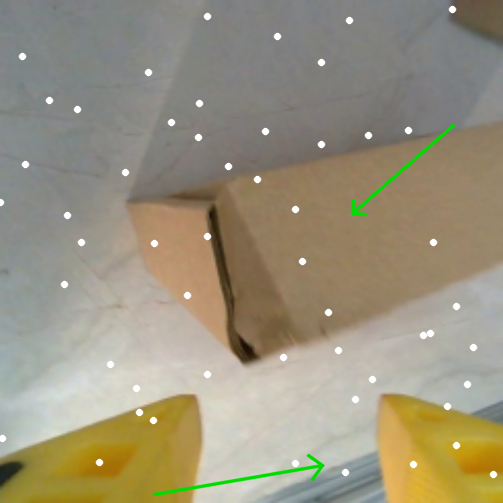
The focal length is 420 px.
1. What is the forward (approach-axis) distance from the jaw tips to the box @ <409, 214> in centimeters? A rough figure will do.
3 centimetres.
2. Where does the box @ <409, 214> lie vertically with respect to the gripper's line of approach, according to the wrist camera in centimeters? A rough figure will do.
4 centimetres up.
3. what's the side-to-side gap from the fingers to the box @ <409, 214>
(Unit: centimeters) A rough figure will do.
3 centimetres to the right.
